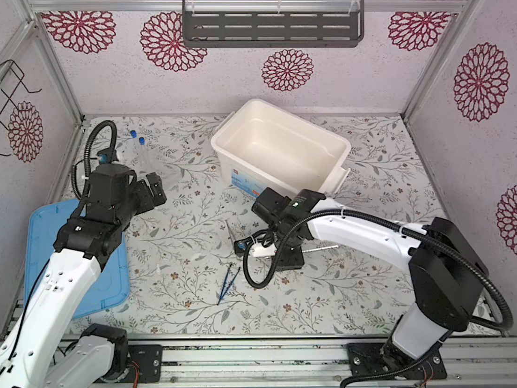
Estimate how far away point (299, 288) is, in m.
0.861
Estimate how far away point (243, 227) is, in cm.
96.8
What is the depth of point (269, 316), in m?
0.821
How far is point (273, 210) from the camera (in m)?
0.688
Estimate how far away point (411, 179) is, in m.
1.073
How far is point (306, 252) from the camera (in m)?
0.918
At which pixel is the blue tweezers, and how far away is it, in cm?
(224, 288), 85.8 cm
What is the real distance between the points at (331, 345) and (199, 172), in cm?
57.7
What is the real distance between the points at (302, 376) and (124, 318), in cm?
42.2
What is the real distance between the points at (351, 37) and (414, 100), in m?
0.426
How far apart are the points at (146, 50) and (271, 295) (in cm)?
79.0
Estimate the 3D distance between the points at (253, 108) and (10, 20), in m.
0.691
